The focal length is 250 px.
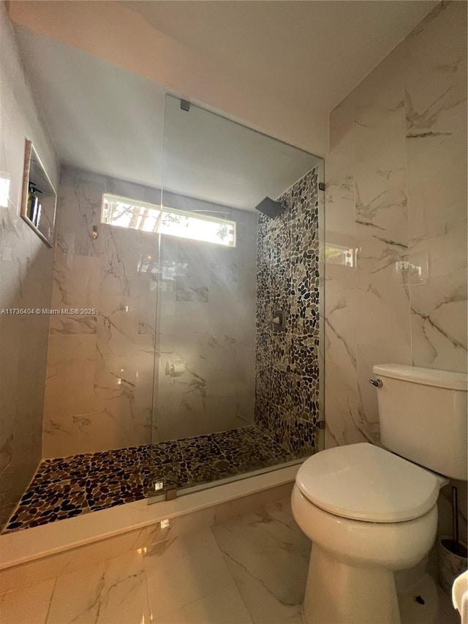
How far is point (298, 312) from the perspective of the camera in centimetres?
181

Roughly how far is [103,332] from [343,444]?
176 cm

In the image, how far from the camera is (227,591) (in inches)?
35.2

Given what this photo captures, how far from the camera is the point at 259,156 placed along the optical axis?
1688 millimetres

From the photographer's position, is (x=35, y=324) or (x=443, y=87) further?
(x=35, y=324)

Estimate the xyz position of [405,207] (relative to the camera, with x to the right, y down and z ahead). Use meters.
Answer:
(0.79, -0.48, 1.15)

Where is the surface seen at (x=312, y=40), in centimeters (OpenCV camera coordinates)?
(37, -128, 119)

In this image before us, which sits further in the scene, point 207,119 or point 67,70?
point 207,119

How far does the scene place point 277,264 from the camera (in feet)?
6.59

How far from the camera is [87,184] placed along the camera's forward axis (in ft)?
6.13

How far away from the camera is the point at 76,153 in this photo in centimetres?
169

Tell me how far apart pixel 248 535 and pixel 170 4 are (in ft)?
7.62

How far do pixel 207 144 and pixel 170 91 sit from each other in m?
0.36

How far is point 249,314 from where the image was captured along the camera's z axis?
2.14 metres

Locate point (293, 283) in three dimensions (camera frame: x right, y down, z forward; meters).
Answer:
(0.44, -0.21, 1.86)

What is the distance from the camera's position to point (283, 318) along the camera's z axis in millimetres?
1944

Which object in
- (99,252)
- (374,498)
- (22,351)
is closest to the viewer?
(374,498)

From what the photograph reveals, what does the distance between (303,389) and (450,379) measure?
97cm

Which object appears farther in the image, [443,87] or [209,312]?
[209,312]

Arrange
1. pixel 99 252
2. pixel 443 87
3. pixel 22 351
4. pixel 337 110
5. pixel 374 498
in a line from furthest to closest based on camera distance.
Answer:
pixel 99 252 → pixel 337 110 → pixel 22 351 → pixel 443 87 → pixel 374 498

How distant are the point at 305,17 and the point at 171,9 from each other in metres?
0.58

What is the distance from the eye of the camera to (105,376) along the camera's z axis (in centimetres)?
186

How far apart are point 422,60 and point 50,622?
256 centimetres
